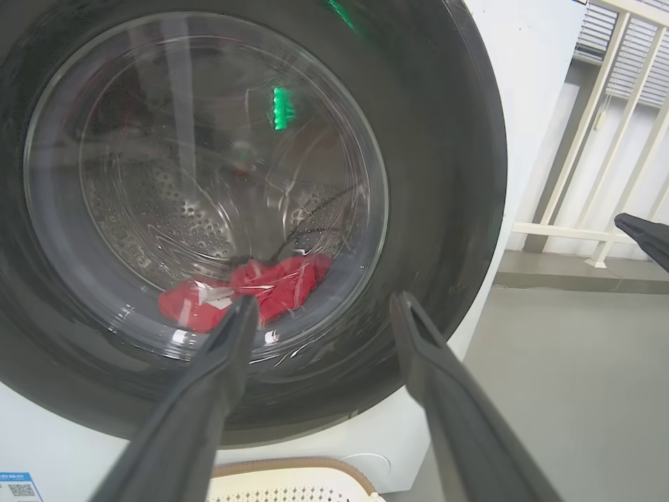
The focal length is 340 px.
(1) hey which is further back, the surface at column 274, row 54 or the white railing near column 656, row 104
Solution: the white railing near column 656, row 104
(2) In this picture, how far from the camera is the surface at column 466, row 36?
Solution: 21.5 centimetres
(3) Is the surface at column 663, row 458 farther from the camera than the surface at column 100, row 309?
Solution: yes
(4) Now find how far the surface at column 575, row 134 is from the surface at column 579, row 171.
Solution: 21.5 centimetres
(5) What's the depth to the surface at column 575, row 134?
Solution: 127.1 centimetres
